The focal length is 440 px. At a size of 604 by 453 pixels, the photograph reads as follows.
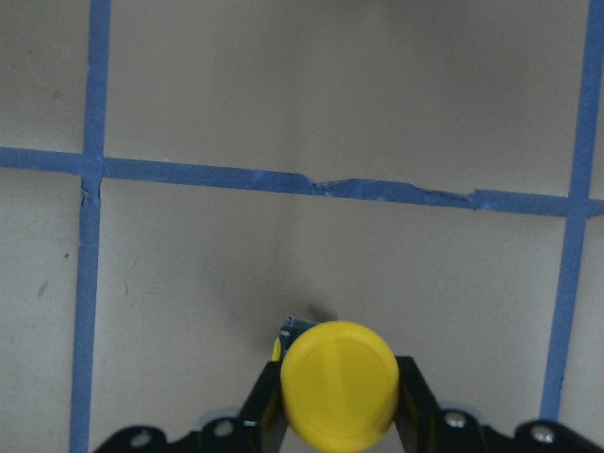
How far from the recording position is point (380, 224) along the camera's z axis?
0.711 ft

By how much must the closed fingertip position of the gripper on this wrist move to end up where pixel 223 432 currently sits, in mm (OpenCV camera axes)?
(-32, -6, -50)

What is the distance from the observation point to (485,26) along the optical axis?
209mm

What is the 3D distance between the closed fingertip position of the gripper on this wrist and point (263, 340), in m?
0.070

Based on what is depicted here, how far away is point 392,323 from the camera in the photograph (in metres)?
0.221

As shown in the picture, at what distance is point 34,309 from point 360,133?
0.186m

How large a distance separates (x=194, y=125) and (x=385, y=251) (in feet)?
0.367

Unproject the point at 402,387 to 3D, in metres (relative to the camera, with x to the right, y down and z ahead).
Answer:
(0.031, 0.050, 0.137)

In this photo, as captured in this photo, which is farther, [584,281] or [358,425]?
[584,281]

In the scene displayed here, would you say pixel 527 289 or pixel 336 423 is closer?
pixel 336 423

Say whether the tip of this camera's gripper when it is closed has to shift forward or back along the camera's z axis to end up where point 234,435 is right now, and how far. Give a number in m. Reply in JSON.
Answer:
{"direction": "back", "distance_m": 0.052}

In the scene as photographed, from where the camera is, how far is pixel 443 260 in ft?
0.715

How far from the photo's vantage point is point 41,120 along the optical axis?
21.4 centimetres

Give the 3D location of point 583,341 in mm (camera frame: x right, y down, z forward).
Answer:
(141, 58, 221)

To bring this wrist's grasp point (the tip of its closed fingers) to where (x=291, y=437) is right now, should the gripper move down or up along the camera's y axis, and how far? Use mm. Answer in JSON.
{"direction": "down", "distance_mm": 51}

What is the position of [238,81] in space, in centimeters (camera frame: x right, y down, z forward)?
(-3.2, -7.0, 21.2)

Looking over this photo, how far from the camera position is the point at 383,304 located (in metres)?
0.220

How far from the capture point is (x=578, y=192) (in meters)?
0.214

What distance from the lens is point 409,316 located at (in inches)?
8.67

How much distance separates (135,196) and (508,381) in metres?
0.209

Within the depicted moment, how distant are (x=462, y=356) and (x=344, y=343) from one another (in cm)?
10.6

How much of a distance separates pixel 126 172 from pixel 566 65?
0.720ft

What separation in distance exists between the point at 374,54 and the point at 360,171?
0.056 m

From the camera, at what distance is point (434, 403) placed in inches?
4.85

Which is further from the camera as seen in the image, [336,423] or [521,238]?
[521,238]
